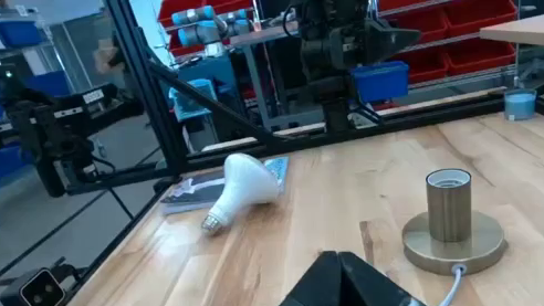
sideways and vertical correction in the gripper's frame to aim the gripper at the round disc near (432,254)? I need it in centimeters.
right: 10.5, down: 10.4
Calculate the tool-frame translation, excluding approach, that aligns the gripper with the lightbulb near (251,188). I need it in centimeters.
left: 8.4, down: 10.1
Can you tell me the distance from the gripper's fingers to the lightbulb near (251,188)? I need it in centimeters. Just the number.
39.3
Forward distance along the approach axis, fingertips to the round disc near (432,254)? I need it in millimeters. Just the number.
193
